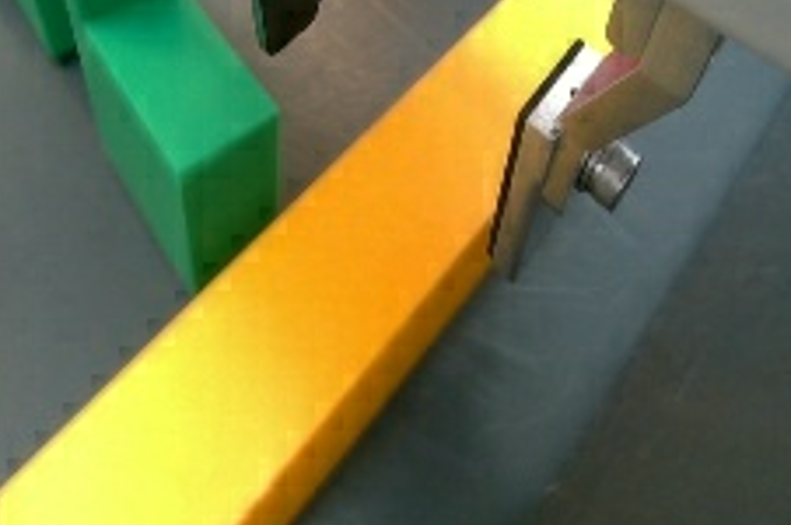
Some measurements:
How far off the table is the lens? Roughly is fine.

approximately 152 mm

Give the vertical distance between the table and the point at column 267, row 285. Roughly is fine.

approximately 36 mm

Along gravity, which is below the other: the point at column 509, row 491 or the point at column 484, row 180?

the point at column 509, row 491

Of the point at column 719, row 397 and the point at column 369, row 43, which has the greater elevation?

the point at column 719, row 397

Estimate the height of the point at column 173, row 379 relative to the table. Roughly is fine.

approximately 36 mm

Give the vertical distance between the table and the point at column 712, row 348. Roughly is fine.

approximately 24 mm

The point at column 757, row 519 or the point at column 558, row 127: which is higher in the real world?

the point at column 558, row 127

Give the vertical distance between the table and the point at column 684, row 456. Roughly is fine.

approximately 29 mm

